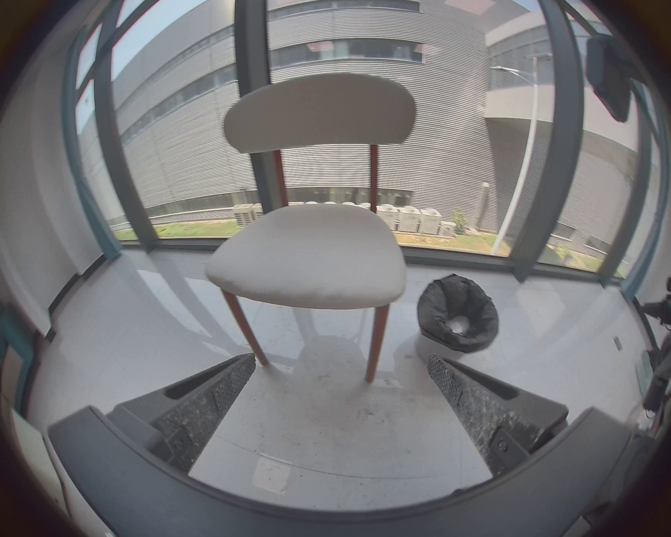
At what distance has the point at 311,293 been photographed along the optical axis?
0.267 m

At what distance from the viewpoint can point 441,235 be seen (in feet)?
3.067

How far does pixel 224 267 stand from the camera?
0.312m

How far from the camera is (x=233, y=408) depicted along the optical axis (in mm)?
457

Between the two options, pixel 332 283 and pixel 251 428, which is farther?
pixel 251 428

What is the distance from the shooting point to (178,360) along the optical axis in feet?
1.817

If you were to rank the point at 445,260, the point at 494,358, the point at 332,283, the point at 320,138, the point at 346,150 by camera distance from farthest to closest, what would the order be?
the point at 445,260 → the point at 346,150 → the point at 494,358 → the point at 320,138 → the point at 332,283

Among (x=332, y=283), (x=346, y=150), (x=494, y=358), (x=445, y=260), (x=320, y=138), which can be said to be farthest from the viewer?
(x=445, y=260)

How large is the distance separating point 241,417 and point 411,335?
0.669 m

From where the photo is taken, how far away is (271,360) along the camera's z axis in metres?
0.597

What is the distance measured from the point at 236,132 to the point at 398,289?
20.46 inches

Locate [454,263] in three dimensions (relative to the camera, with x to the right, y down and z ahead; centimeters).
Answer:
(68.3, -3.2, 93.0)

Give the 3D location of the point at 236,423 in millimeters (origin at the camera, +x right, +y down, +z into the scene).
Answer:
(-314, 488, 418)

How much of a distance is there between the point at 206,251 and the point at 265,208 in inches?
27.89

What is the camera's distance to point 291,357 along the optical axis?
1.995ft

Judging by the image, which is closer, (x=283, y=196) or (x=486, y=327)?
(x=486, y=327)

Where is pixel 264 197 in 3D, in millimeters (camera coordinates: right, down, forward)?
(-329, -330, 769)

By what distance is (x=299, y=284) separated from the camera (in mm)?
275

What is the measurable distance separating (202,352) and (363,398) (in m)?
0.644

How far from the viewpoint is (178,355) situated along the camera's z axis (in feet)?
1.877

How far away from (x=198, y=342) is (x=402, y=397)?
2.678 feet

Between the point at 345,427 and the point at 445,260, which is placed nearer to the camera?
the point at 345,427

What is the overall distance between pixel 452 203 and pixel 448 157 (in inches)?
9.51
